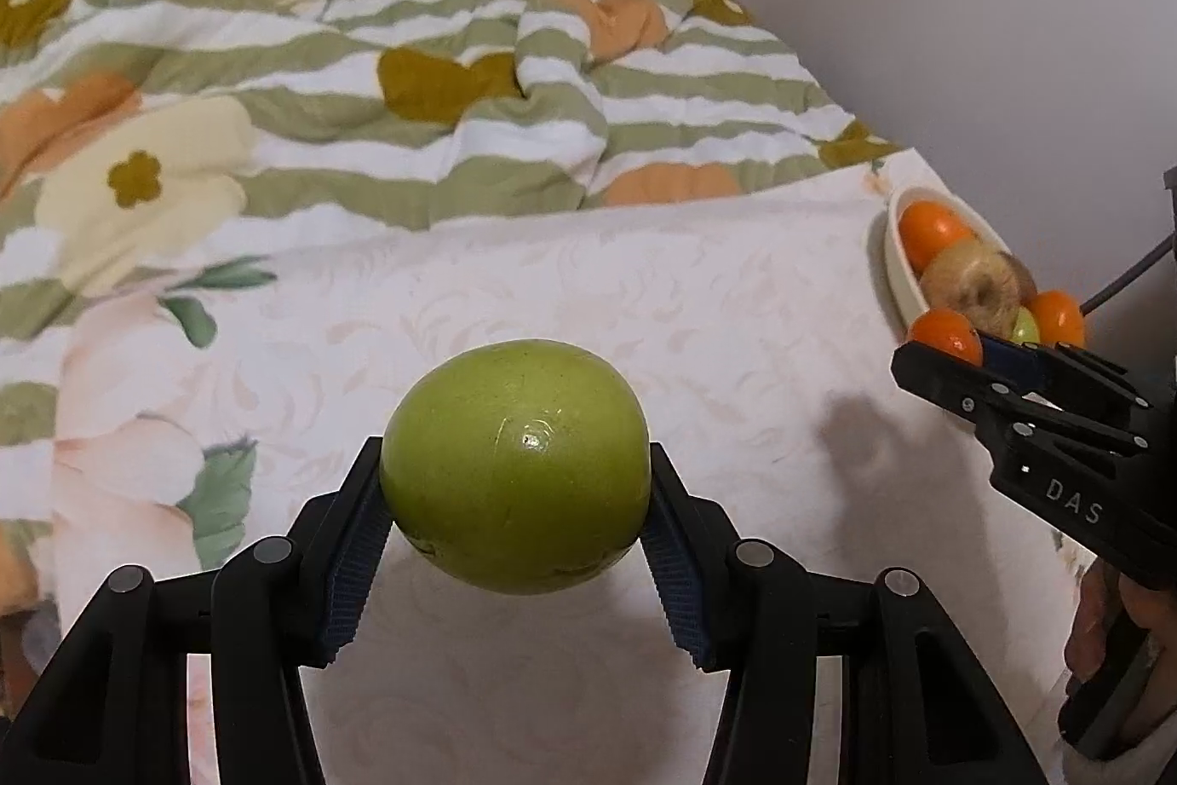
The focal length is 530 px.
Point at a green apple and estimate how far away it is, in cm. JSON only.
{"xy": [516, 465], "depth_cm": 8.2}
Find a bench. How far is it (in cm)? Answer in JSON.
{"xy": [691, 325], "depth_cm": 24.3}
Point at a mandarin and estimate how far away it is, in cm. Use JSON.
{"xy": [946, 335], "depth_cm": 14.9}
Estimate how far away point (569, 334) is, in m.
0.231
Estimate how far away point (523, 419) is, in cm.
8.5
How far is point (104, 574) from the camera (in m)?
0.142
